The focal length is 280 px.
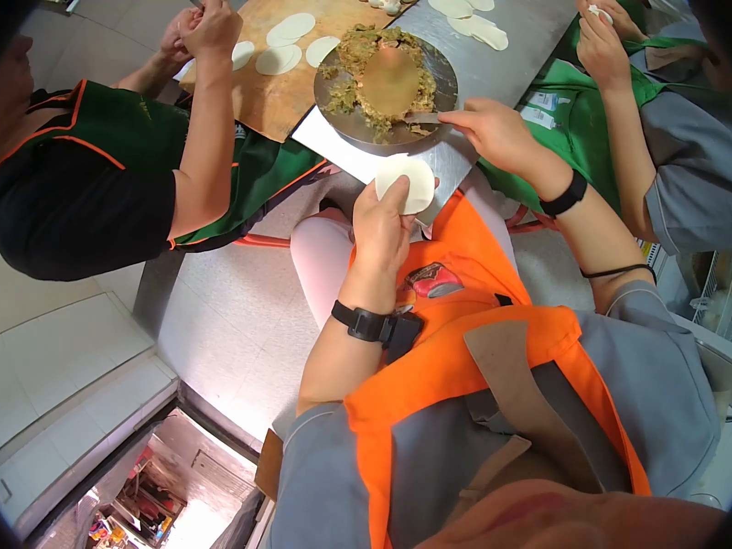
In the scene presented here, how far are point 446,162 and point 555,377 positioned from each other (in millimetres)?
363

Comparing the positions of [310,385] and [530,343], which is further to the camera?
[310,385]

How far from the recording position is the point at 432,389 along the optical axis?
0.734 ft

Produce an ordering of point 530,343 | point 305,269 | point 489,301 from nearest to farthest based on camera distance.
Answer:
point 530,343, point 489,301, point 305,269

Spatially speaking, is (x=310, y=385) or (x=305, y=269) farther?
(x=305, y=269)

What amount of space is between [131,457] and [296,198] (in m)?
1.531

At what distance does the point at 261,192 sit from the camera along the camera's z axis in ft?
1.658

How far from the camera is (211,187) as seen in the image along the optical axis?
1.049 feet

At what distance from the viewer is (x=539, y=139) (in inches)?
16.91

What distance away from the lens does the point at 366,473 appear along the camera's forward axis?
173 millimetres

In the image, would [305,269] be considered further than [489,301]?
Yes

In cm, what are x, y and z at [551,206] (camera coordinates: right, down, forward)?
(24.0, -9.0, 30.1)

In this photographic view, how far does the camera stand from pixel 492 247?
50.6 cm

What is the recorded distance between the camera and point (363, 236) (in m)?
0.327

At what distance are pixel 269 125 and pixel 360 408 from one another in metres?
0.458

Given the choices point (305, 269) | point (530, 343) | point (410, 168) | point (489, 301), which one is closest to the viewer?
point (530, 343)

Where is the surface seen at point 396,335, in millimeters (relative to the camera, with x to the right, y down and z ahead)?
(37, 74, 334)

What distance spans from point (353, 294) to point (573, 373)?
0.830 ft

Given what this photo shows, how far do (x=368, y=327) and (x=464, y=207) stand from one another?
0.338m

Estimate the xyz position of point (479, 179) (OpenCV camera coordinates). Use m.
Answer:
(0.239, -0.202, 0.535)

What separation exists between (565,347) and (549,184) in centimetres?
19.6

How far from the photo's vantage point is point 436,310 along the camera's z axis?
419 millimetres

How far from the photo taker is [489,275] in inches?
19.13
